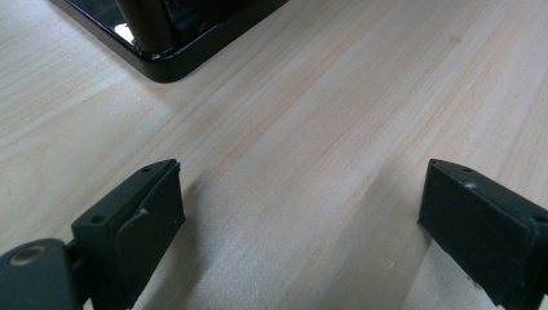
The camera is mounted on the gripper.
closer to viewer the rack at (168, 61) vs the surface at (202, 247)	the surface at (202, 247)
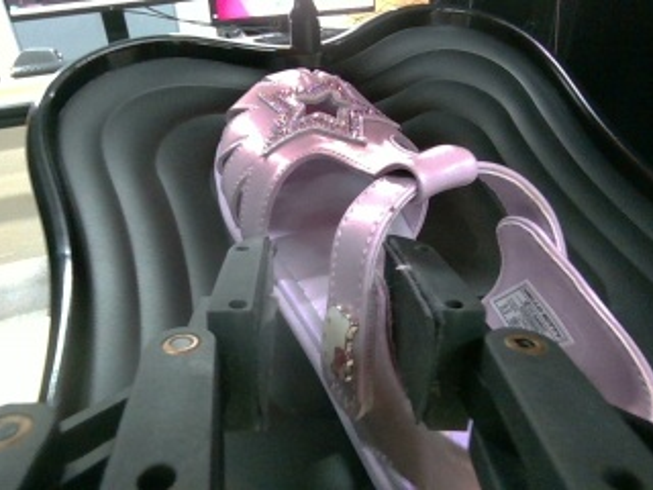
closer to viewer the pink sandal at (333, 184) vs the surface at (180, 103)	the pink sandal at (333, 184)
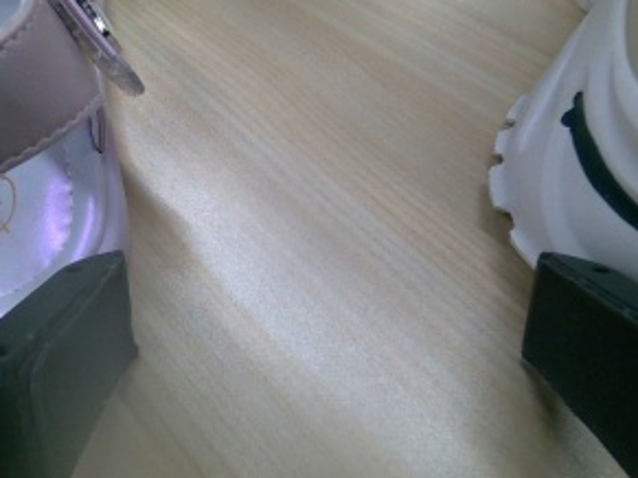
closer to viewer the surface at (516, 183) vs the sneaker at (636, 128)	the sneaker at (636, 128)
